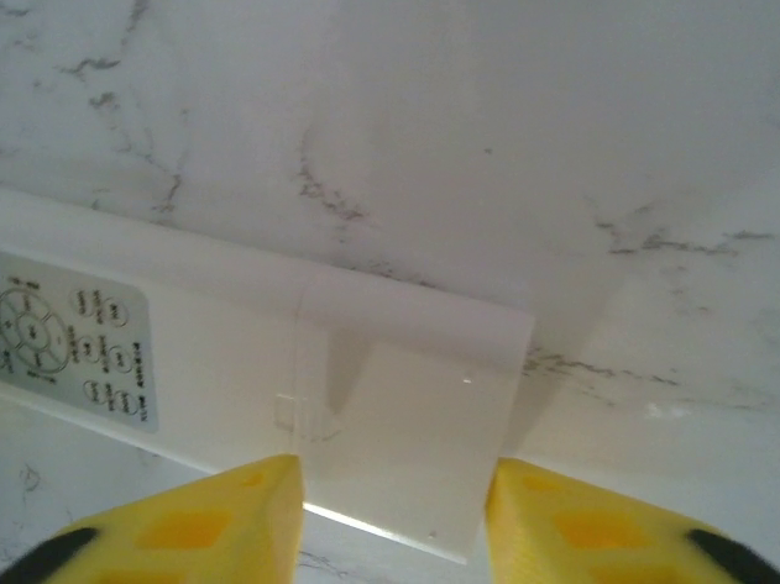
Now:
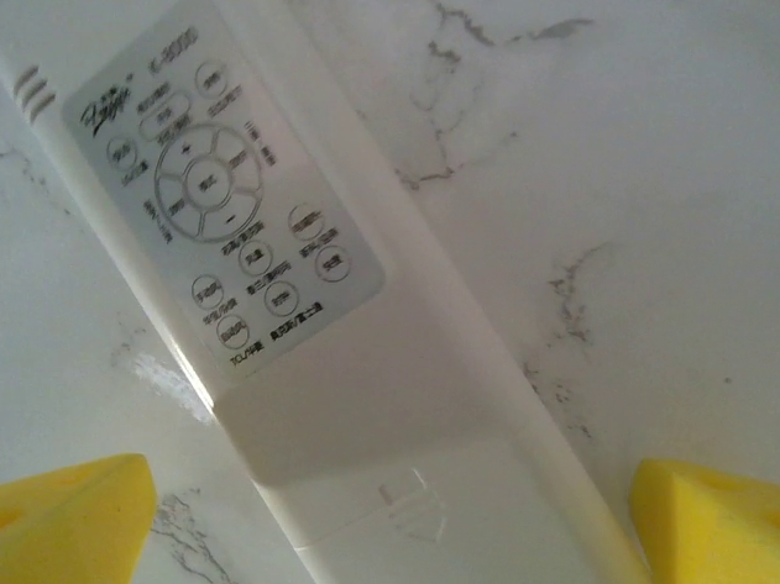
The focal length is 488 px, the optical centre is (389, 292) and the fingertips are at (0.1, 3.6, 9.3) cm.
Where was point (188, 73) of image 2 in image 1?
out of view
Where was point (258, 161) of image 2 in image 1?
[33, 293]
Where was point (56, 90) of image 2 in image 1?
out of view
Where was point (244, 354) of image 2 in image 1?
[142, 411]
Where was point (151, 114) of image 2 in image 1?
out of view
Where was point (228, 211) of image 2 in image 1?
[53, 336]
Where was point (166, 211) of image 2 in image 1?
[33, 365]
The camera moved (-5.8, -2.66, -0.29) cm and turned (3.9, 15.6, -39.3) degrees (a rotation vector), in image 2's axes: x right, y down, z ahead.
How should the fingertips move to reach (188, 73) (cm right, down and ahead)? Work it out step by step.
Same point in image 1: out of view, so can't triangulate
Depth ≈ 8.4 cm
Right of the camera = (x - centre x) · depth / focal length = (188 - 389) · 8.4 / 488 = -3.5 cm
Down from the camera = (y - centre y) · depth / focal length = (73 - 292) · 8.4 / 488 = -3.8 cm
Offset = (right, down, depth) - fingertips = (-3.5, -3.8, 8.4) - (0.1, 3.6, 9.3) = (-3.6, -7.4, -0.9) cm
Would the fingertips close on that exact spot? no
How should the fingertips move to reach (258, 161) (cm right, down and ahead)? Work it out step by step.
Same point in image 1: (33, 293)
Lens distortion: small
Without the rotation = (33, 293) rotated by (-3.9, -15.6, 39.3) degrees = (-108, -7)
Shift in x = -108 - 258 = -366 px
Pixels from centre = -108 - 389 = -497 px
Depth = (focal length · move right - pixels from centre · move ahead) / shift = (488 · (-5.8) - (-497) · (-0.29)) / (-366) = (-2830.4 - 144.13) / (-366) = -2974.53 / (-366) = 8.1 cm
Right of the camera = (x - centre x) · depth / focal length = (258 - 389) · 8.1 / 488 = -2.2 cm
Down from the camera = (y - centre y) · depth / focal length = (161 - 292) · 8.1 / 488 = -2.2 cm
Offset = (right, down, depth) - fingertips = (-2.2, -2.2, 8.1) - (0.1, 3.6, 9.3) = (-2.3, -5.8, -1.2) cm
Would the fingertips close on that exact spot? no
